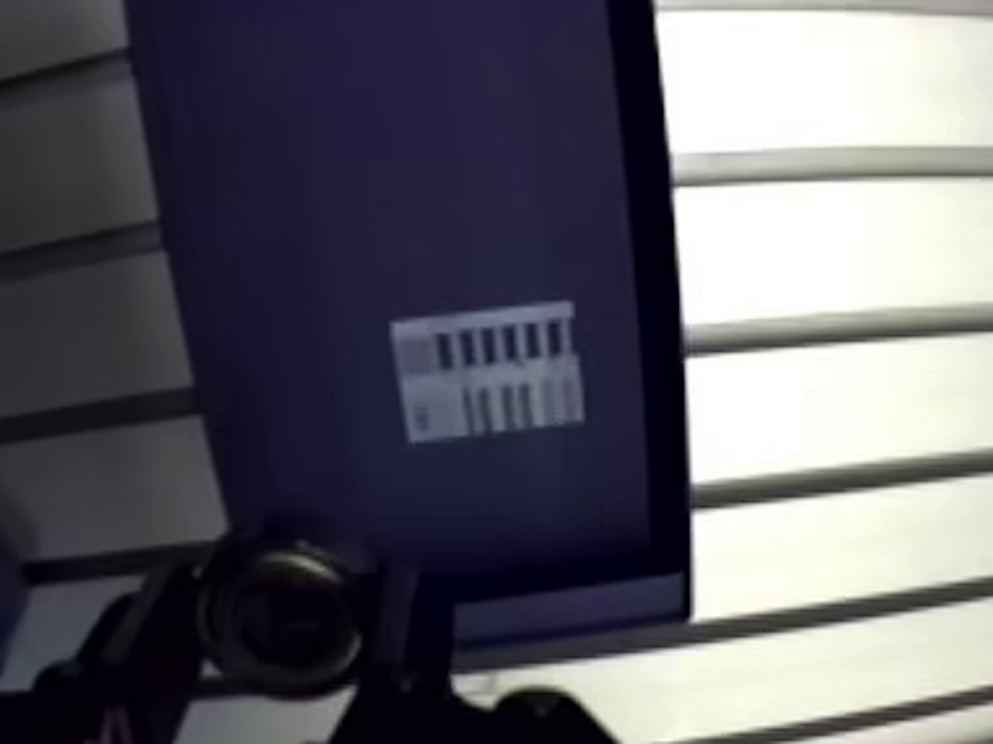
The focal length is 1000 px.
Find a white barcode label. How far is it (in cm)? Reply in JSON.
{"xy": [486, 361], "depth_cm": 27.4}
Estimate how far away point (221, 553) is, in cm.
17.3
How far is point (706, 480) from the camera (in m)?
0.30
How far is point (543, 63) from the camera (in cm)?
24.0
